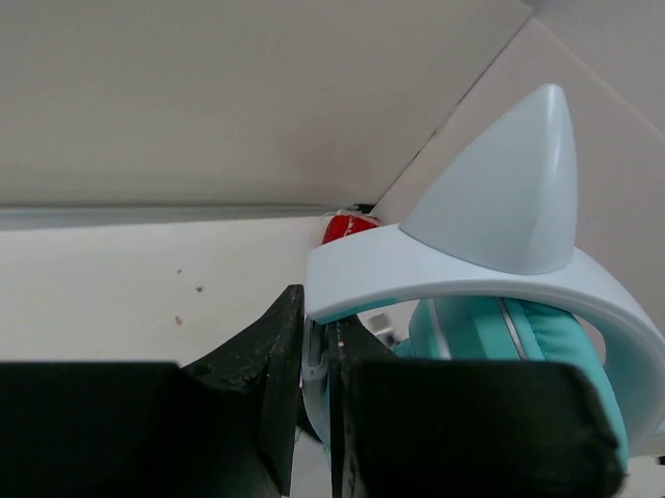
Compare the depth of the headband seen at column 436, row 265 and the surface at column 21, row 328; which is closer to the camera?
1. the headband seen at column 436, row 265 2. the surface at column 21, row 328
Answer: 1
Compare the depth of the surface at column 432, row 370 and the teal cups seen at column 540, row 342; which is closer to the camera?
1. the surface at column 432, row 370 2. the teal cups seen at column 540, row 342
Answer: 1
Compare the depth of the surface at column 498, row 281 and the surface at column 163, row 330; which is closer to the camera?
1. the surface at column 163, row 330 2. the surface at column 498, row 281
Answer: 2
